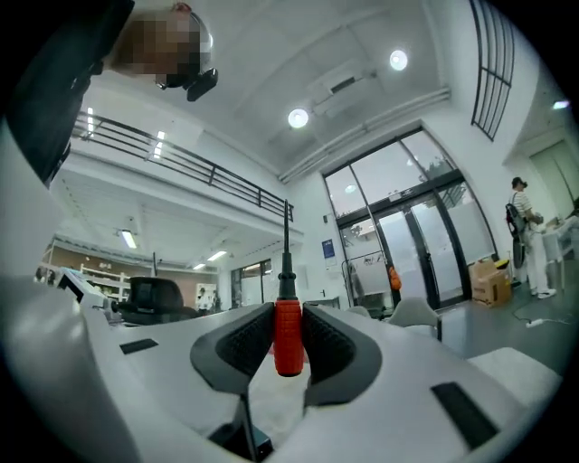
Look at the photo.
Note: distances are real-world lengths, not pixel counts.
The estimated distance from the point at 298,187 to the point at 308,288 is 329 cm.
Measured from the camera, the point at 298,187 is 458 cm away.
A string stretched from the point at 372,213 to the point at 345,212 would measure 74 cm.
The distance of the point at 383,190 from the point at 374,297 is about 266 cm.
